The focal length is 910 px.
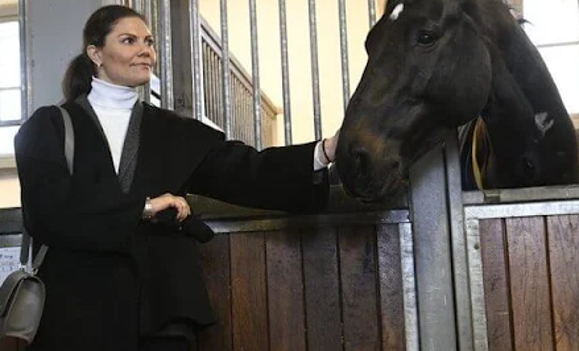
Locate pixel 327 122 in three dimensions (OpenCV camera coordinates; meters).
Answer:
(0.26, -0.36, 6.12)

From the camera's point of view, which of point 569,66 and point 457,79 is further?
point 569,66

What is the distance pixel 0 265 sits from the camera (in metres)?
2.27

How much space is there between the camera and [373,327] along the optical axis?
2.09m

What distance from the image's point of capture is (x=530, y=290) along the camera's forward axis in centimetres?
203

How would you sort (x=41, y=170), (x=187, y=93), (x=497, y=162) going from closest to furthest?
(x=41, y=170)
(x=497, y=162)
(x=187, y=93)

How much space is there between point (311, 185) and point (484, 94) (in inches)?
16.3

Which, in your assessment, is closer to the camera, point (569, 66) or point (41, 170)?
point (41, 170)

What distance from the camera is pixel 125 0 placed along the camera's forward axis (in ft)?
9.42

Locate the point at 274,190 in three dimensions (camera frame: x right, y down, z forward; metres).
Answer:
(-0.03, 0.03, 1.99)

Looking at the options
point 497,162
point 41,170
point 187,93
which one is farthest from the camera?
point 187,93

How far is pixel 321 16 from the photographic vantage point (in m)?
6.20

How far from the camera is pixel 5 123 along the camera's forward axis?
2.39 m

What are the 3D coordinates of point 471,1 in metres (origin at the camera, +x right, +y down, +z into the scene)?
(0.39, -0.38, 1.98)

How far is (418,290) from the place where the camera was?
207 centimetres

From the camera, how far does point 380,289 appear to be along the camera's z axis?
2098 mm

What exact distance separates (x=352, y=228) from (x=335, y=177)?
0.47 ft

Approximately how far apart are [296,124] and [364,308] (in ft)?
13.2

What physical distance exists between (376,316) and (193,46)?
85cm

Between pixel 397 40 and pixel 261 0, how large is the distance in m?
4.58

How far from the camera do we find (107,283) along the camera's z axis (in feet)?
5.97

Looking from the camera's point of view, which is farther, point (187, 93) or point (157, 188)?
point (187, 93)

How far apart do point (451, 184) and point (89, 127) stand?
811 mm
